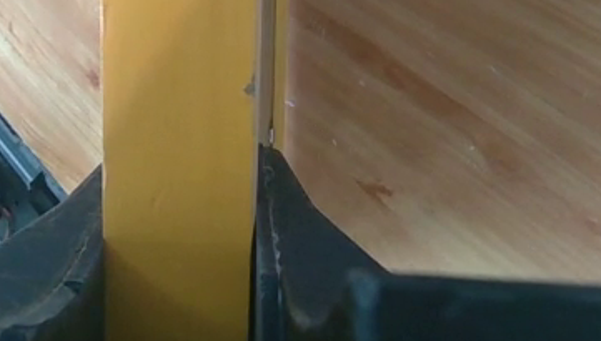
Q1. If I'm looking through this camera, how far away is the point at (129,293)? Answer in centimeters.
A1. 9.8

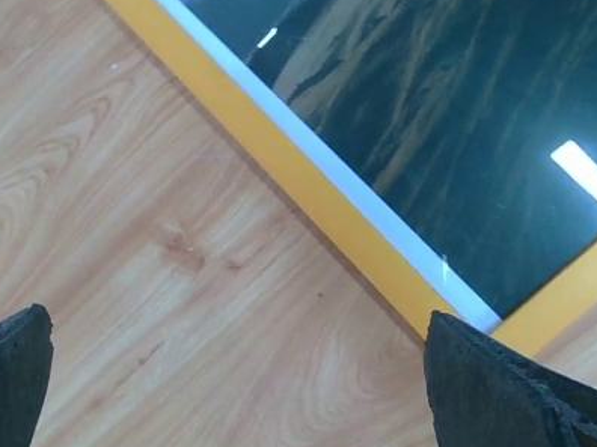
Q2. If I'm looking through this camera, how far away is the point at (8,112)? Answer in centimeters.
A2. 39.1

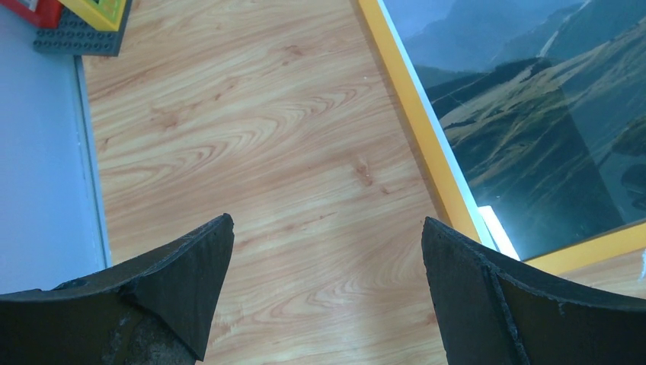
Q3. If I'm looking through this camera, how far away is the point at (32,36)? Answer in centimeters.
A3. 45.6

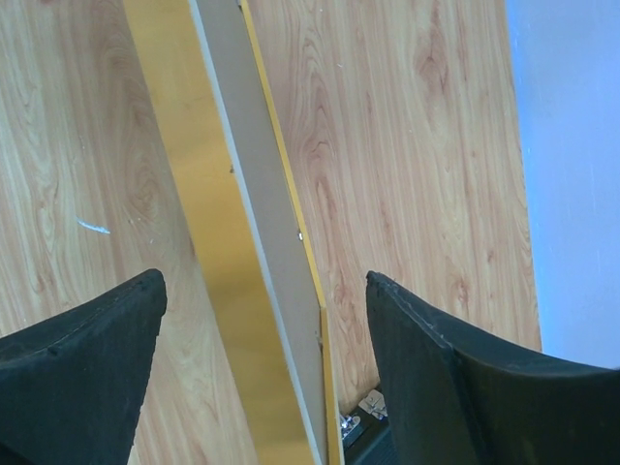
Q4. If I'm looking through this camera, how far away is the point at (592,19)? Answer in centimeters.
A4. 52.8

